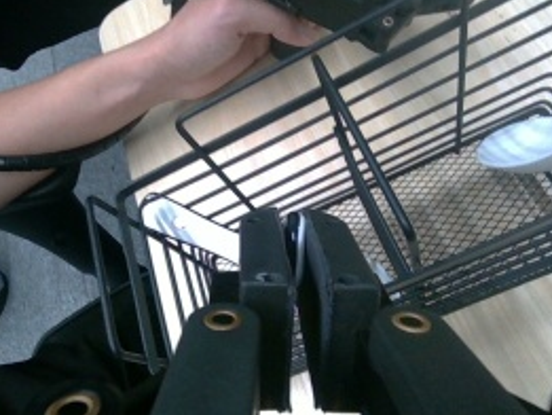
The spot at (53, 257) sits 48 inches from the camera.
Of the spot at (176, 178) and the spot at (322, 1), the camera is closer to the spot at (322, 1).
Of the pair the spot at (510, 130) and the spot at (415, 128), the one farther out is the spot at (415, 128).
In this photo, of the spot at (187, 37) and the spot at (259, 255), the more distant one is the spot at (187, 37).
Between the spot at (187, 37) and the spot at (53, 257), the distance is 44 inches.
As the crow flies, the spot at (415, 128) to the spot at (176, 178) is 7 inches.
